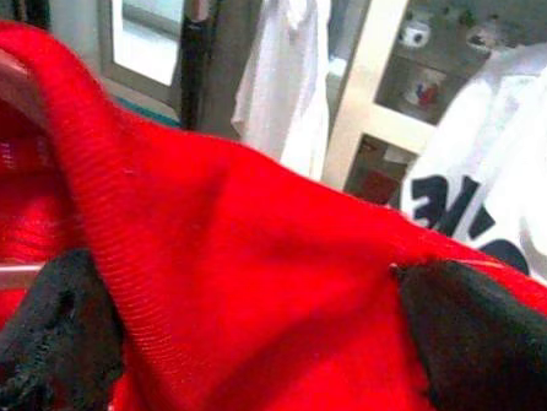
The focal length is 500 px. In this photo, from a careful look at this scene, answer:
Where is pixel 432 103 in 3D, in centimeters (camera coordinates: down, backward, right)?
(-19.5, -99.8, 30.3)

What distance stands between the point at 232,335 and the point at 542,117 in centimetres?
44.3

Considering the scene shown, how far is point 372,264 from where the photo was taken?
0.105 meters

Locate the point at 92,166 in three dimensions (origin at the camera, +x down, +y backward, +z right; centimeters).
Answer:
(-0.6, -7.5, -2.8)

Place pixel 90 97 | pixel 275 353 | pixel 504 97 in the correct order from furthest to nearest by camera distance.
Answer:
pixel 504 97 > pixel 275 353 > pixel 90 97

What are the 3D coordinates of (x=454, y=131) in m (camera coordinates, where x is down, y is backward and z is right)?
(-0.077, -0.550, 0.190)

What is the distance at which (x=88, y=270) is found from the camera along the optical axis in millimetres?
77

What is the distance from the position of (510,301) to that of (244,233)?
0.150ft

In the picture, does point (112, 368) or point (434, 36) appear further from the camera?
point (434, 36)

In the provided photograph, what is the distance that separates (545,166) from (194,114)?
36.8 cm

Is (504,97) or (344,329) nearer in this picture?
(344,329)

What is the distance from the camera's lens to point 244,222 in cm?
9.4

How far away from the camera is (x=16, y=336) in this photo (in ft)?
0.205

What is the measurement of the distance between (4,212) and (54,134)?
1.60 inches

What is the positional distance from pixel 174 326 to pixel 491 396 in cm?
5.1

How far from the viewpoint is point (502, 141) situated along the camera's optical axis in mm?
489

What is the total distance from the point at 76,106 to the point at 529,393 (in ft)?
0.253

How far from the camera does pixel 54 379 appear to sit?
6.1 cm

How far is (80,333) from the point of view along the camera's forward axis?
2.67 inches

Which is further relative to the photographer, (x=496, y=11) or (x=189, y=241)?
(x=496, y=11)

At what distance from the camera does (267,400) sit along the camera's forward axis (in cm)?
10.2

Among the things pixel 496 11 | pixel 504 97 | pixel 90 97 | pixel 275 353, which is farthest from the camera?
pixel 496 11

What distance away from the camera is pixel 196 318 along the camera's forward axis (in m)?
0.088
